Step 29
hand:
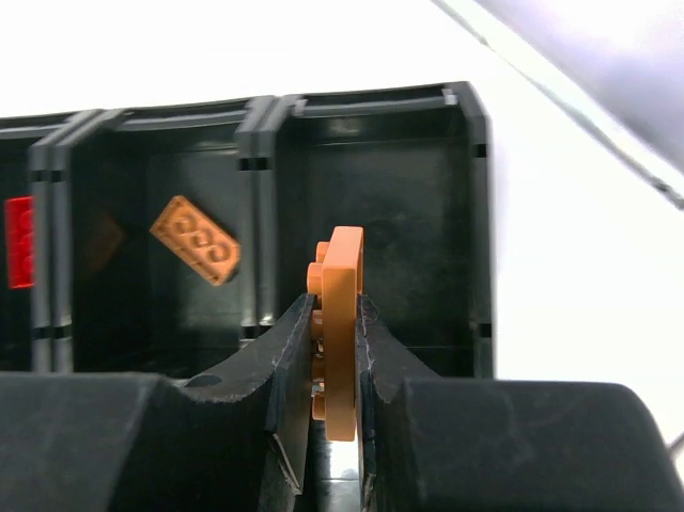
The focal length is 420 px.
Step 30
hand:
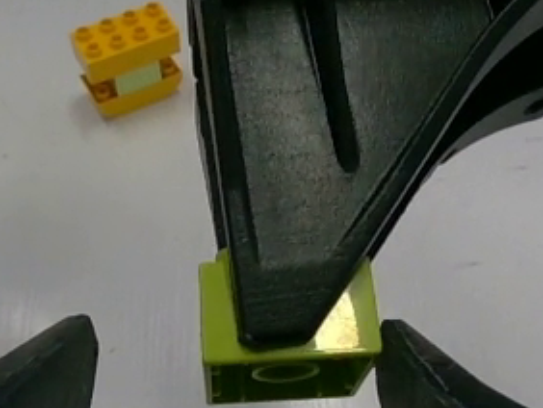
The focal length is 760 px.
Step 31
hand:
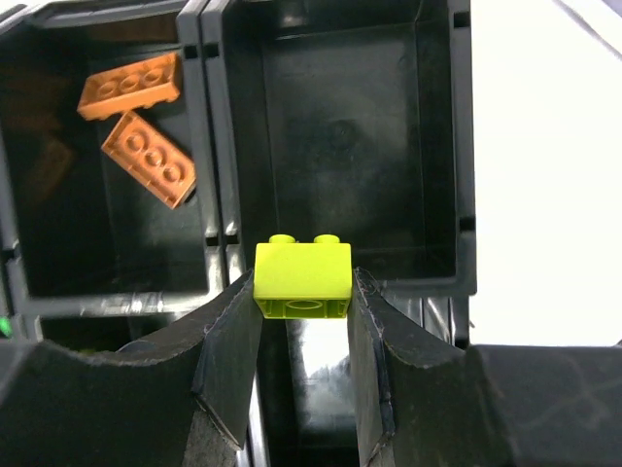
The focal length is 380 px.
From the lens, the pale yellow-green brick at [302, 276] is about 118 millimetres away.
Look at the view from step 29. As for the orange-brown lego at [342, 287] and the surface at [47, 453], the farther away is the orange-brown lego at [342, 287].
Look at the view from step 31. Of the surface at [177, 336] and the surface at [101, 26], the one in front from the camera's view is the surface at [177, 336].
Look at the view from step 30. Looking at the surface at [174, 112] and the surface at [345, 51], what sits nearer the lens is the surface at [345, 51].
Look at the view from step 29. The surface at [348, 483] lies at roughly 291 millimetres from the camera.
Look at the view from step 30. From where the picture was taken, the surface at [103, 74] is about 482 millimetres away.
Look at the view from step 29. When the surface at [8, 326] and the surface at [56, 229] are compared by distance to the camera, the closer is the surface at [56, 229].
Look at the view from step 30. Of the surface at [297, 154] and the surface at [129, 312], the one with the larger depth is the surface at [129, 312].
